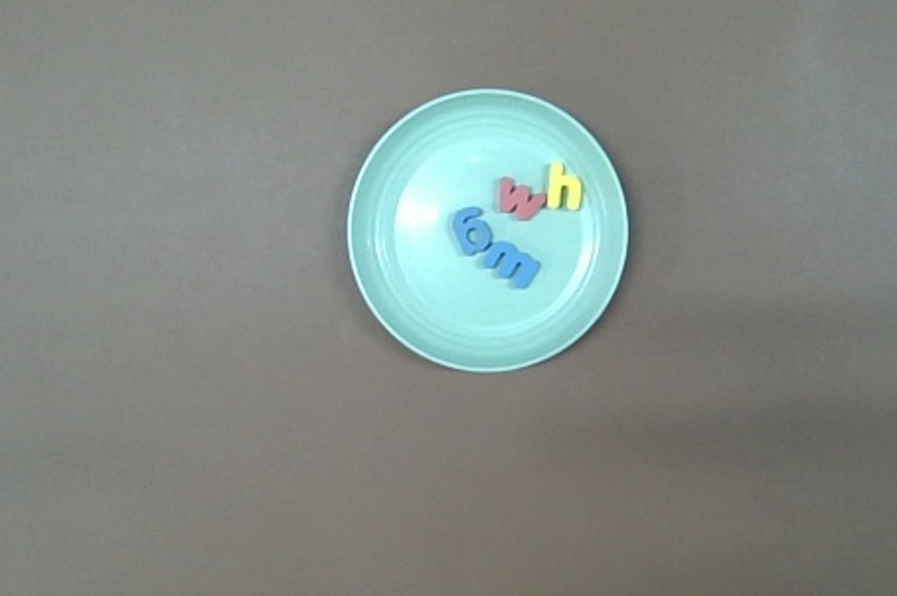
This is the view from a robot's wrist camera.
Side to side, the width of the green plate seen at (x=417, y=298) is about 20.2 centimeters.
